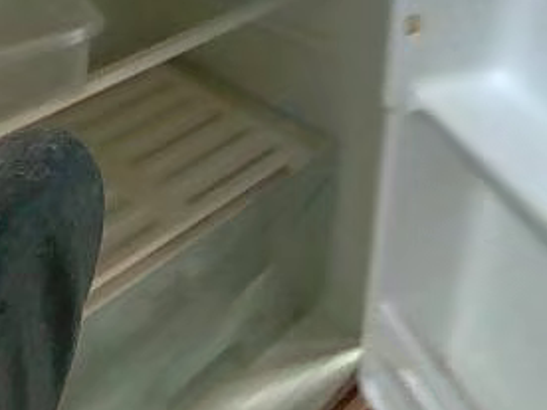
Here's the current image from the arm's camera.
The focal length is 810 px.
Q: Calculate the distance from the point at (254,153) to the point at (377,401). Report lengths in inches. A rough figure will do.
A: My estimate is 10 in.
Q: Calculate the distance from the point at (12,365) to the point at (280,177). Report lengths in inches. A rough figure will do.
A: My estimate is 25 in.
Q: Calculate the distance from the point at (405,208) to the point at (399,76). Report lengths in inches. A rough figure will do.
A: My estimate is 5 in.
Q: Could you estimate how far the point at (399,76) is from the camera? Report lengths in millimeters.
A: Looks like 483 mm.
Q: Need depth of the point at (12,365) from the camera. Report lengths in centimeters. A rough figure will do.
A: The point at (12,365) sits about 7 cm away.
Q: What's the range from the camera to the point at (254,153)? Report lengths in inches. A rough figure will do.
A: 28 in, roughly.
